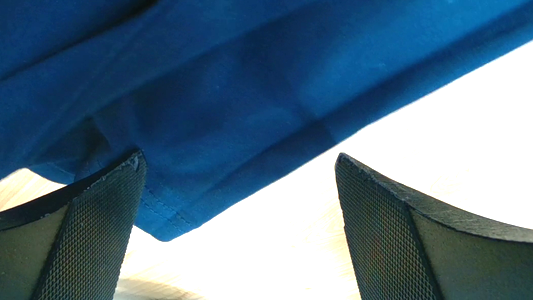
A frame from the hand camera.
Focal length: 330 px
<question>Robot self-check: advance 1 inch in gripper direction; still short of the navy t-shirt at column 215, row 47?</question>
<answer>No</answer>
